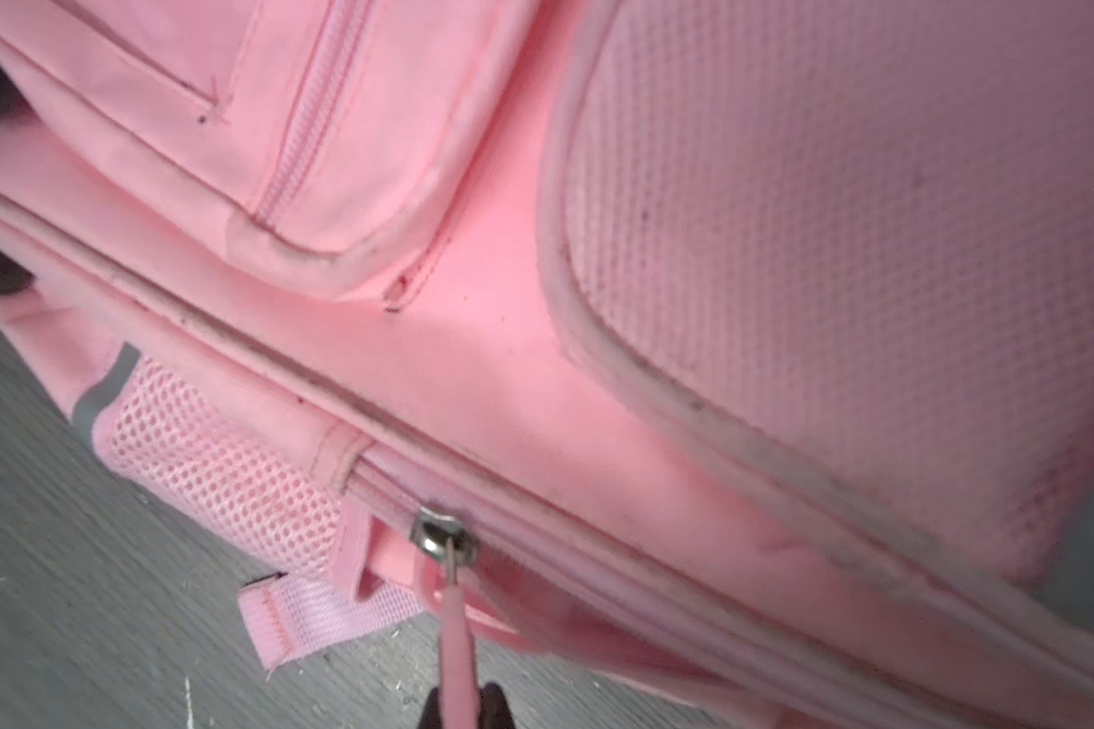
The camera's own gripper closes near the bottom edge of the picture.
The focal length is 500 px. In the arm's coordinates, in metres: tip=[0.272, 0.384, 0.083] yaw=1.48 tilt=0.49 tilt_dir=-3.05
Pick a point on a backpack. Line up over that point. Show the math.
Backpack: pixel (722, 281)
Going straight down, the gripper lands at: (504, 712)
Offset right in the image ≈ 0.035 m
Offset up in the image ≈ 0.071 m
Image right, in the arm's axes = (cos(yaw), sin(yaw)) = (cos(1.48), sin(1.48)) = (0.091, 0.996)
Image up, in the arm's axes = (-sin(yaw), cos(yaw)) = (-0.996, 0.091)
Move = offset right × image right + offset up × image up = 0.035 × (0.091, 0.996) + 0.071 × (-0.996, 0.091) = (-0.068, 0.041) m
Goal = tip + move = (0.272, 0.384) + (-0.068, 0.041) = (0.204, 0.425) m
Length of the move = √((-0.068)² + 0.041²) = 0.079 m
Lined up to begin with (within 0.02 m)? 0.079 ≥ 0.02, so no
